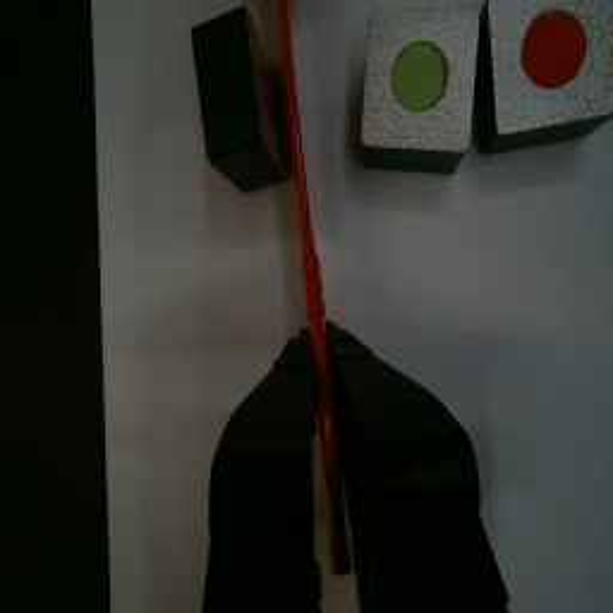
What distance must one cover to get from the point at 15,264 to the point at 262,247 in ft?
0.398

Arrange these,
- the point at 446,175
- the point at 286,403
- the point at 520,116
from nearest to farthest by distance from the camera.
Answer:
the point at 286,403 < the point at 520,116 < the point at 446,175

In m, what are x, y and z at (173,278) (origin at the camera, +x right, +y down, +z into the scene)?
(-0.058, -0.009, 0.161)

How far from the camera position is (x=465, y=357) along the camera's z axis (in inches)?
5.55

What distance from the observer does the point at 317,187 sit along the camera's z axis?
0.492ft

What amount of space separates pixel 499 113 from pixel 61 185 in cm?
18.2

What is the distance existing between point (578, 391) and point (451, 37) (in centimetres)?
10.4

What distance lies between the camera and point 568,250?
136 millimetres

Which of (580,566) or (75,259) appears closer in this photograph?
(580,566)

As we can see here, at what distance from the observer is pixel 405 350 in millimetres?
144

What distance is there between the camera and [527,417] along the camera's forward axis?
138 mm

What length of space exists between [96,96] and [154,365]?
3.73 inches

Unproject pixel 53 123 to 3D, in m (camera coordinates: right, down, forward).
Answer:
(-0.118, -0.064, 0.172)

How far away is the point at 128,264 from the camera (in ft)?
0.542

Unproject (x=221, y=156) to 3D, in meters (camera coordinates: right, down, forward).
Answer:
(-0.028, -0.036, 0.119)

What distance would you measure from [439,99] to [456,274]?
0.049 m

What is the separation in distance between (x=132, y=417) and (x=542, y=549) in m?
0.169

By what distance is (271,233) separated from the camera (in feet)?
0.505

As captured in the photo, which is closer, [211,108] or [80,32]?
[211,108]

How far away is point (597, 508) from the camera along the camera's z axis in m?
0.134

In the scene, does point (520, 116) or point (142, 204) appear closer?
point (520, 116)

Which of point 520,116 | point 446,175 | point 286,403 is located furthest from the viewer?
point 446,175

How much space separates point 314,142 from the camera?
0.493 ft
